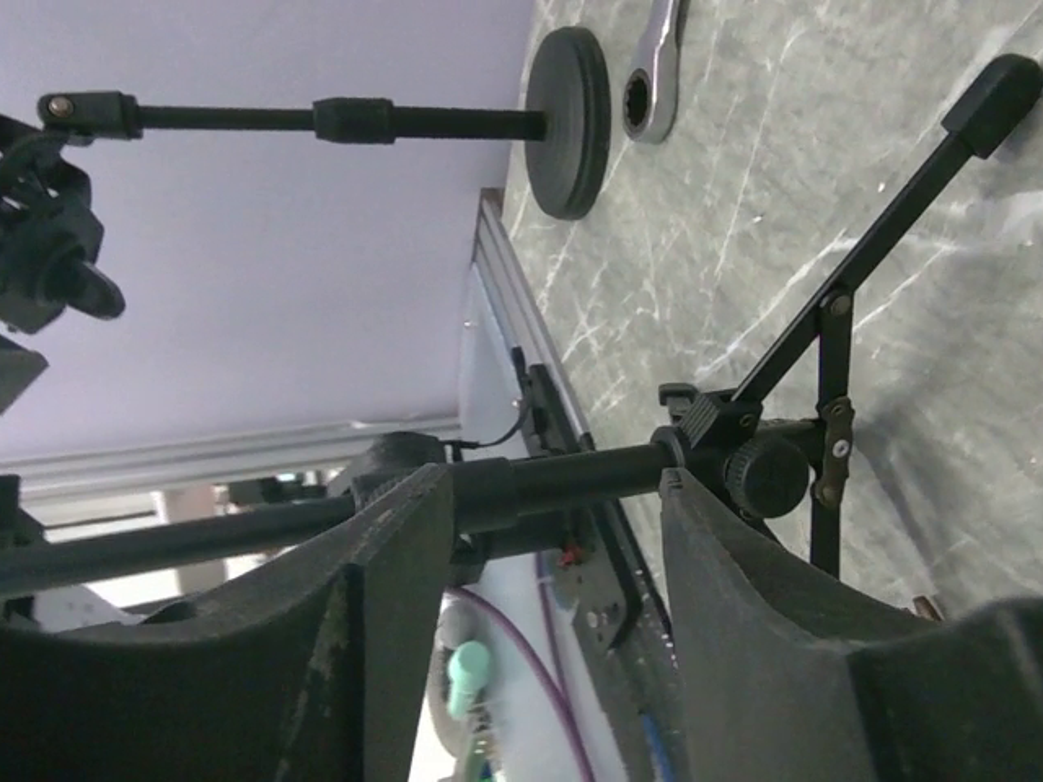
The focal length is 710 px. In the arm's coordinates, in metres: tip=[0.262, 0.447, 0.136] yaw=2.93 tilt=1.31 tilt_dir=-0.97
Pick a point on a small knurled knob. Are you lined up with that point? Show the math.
Small knurled knob: pixel (768, 465)
Where the gripper would land if lowered vertically: (977, 435)
Gap right in the picture ≈ -0.018 m
Gap up in the picture ≈ -0.007 m
Picture right, in the arm's axes = (cos(yaw), sin(yaw)) = (cos(2.93), sin(2.93)) = (-0.978, 0.210)
Picture up, in the arm's axes = (-sin(yaw), cos(yaw)) = (-0.210, -0.978)
Move = gap right × picture right + gap up × picture up = -0.018 × (-0.978, 0.210) + (-0.007) × (-0.210, -0.978) = (0.019, 0.003) m
Target = tip + move = (0.262, 0.447) + (0.019, 0.003) = (0.281, 0.450) m
Length of the move = √(0.019² + 0.003²) = 0.019 m
Lined up (within 0.02 m)? 0.019 < 0.02, so yes
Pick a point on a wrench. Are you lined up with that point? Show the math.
Wrench: pixel (652, 82)
Where the gripper would land if lowered vertically: (977, 435)
Gap right in the picture ≈ -0.161 m
Gap up in the picture ≈ 0.130 m
Picture right, in the arm's axes = (cos(yaw), sin(yaw)) = (cos(2.93), sin(2.93)) = (-0.978, 0.210)
Picture up, in the arm's axes = (-sin(yaw), cos(yaw)) = (-0.210, -0.978)
Move = gap right × picture right + gap up × picture up = -0.161 × (-0.978, 0.210) + 0.130 × (-0.210, -0.978) = (0.130, -0.161) m
Target = tip + move = (0.262, 0.447) + (0.130, -0.161) = (0.392, 0.286) m
Length of the move = √(0.130² + (-0.161)²) = 0.207 m
Lined up (within 0.02 m)? 0.207 ≥ 0.02, so no
